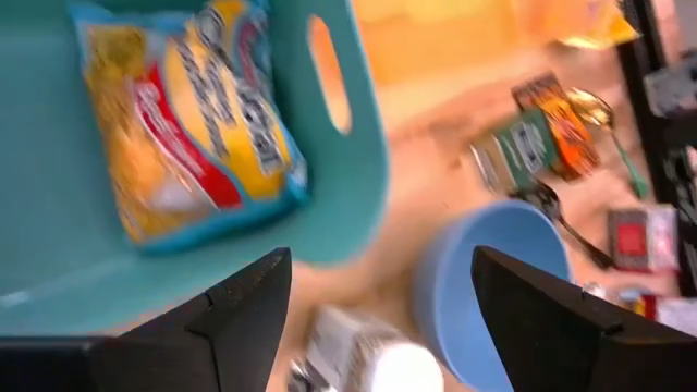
Q1. if the hand moves 8 centimeters straight ahead, does it still fall short of the blue bowl near (506, 227)
A1. yes

Q2. if the hand moves 4.1 centimeters straight ahead, does it still fall short of the white-lidded spice jar near (364, 357)
A2. yes

Q3. if the hand moves 3 centimeters straight ahead, does it still fall short of the white lid
A3. yes

Q4. lateral offset of the white-lidded spice jar near (364, 357) from the gripper fingers?
A4. 0.3 centimeters to the left

